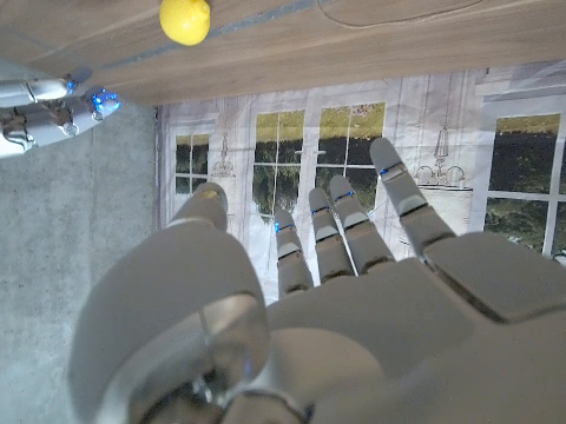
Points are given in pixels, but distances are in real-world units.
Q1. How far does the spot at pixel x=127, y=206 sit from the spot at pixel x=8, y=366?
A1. Around 52.8 centimeters

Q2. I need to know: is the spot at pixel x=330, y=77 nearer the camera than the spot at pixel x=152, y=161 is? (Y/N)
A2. Y

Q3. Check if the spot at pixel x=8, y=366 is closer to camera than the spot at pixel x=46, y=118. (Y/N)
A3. N

